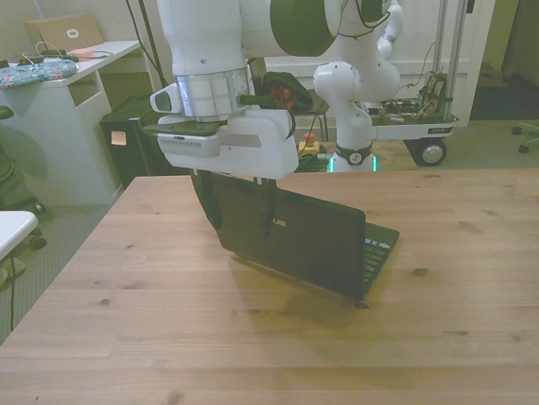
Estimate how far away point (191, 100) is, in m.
0.407
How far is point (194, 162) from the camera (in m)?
0.484
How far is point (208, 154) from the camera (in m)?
0.465
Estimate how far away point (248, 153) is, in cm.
43.3
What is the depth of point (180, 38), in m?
0.380
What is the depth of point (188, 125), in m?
0.458
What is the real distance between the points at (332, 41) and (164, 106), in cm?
21.7
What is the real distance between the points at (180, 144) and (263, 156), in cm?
13.1
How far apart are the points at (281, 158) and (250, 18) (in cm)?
16.7
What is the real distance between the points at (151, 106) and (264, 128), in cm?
15.9
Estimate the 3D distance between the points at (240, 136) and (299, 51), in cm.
12.3
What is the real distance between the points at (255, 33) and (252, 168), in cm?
15.9
